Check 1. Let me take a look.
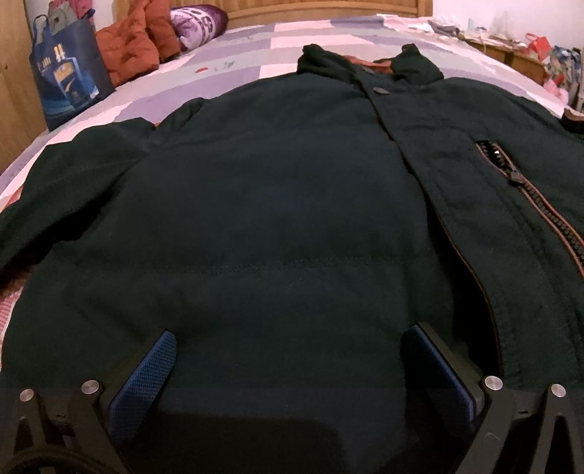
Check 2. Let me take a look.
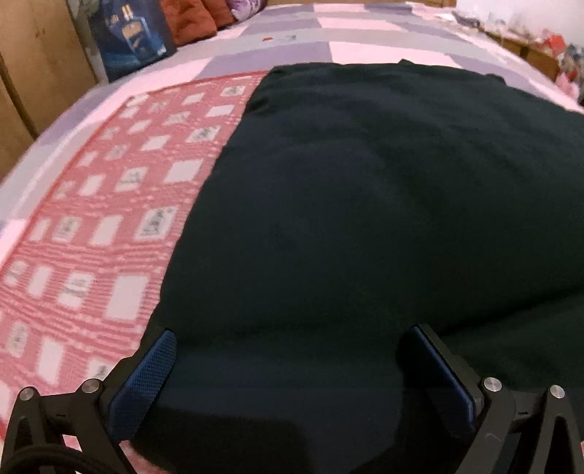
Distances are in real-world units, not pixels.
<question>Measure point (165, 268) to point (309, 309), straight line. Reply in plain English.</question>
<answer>About 9.9 cm, straight-line.</answer>
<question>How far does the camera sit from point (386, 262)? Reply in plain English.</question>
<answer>Close to 11.8 cm.</answer>
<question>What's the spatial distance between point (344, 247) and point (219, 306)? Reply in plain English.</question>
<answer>About 7.5 cm apart.</answer>
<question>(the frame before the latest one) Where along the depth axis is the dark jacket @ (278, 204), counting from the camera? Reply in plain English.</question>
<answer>That's 12.3 cm.</answer>
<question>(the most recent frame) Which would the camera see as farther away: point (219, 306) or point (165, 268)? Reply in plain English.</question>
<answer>Point (165, 268) is further away.</answer>
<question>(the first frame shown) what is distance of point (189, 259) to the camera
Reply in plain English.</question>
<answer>Its depth is about 11.2 cm.</answer>
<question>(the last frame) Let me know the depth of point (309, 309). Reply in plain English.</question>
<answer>Roughly 11.3 cm.</answer>
